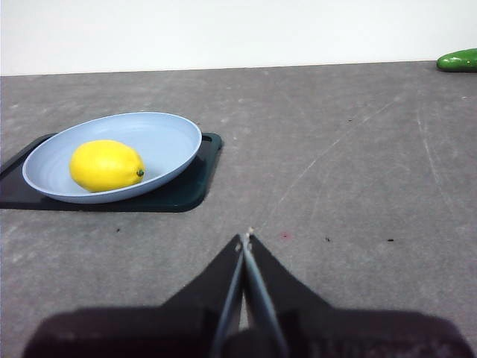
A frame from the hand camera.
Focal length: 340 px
Ignore everything else; how wide is the lemon? 7.0 cm
Which is closer: the plate, the lemon? The lemon
